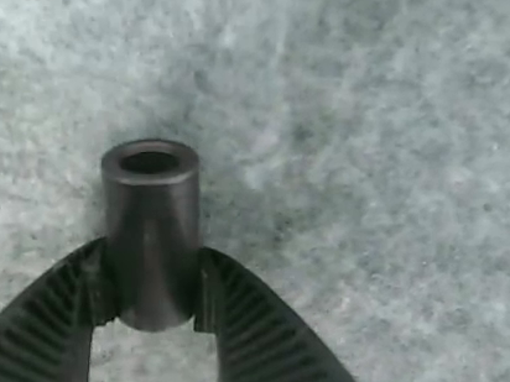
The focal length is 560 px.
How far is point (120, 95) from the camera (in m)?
0.116
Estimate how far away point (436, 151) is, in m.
0.119
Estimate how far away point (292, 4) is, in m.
0.111
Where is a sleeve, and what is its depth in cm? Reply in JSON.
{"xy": [150, 226], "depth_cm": 10.4}
